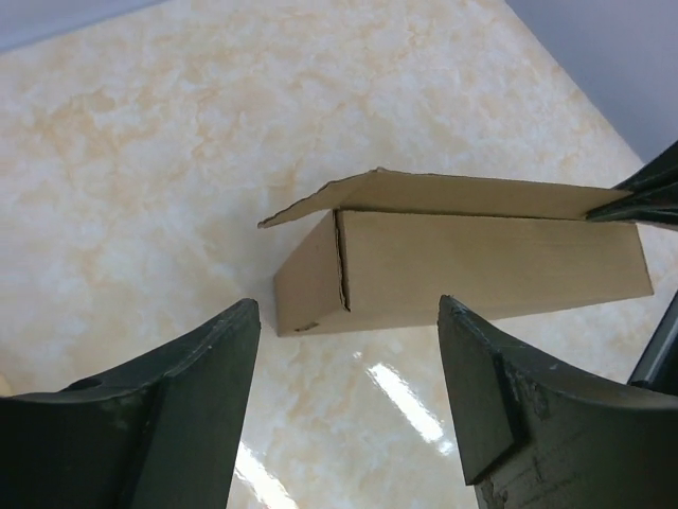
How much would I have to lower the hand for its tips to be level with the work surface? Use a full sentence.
To bring its tips level with the work surface, the hand must descend 255 millimetres.

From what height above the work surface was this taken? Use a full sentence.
The camera is 393 millimetres above the work surface.

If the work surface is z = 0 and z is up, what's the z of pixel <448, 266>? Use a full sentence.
Relative to the work surface, the height of pixel <448, 266> is 185 millimetres.

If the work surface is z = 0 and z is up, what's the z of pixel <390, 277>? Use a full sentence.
Pixel <390, 277> is 185 millimetres above the work surface.

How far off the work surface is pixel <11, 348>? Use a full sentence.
Relative to the work surface, the height of pixel <11, 348> is 0 millimetres.

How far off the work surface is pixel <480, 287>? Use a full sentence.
Relative to the work surface, the height of pixel <480, 287> is 184 millimetres.

